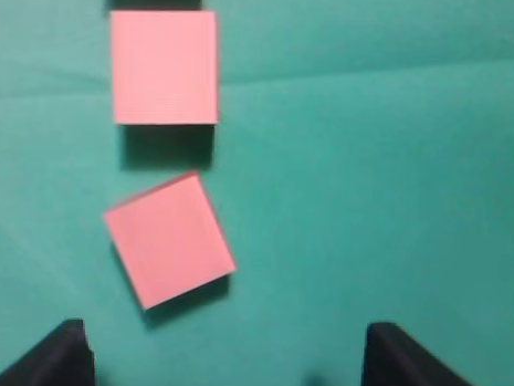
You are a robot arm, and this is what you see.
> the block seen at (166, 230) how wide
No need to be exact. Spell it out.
one inch
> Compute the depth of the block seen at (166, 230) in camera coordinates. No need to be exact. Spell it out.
six inches
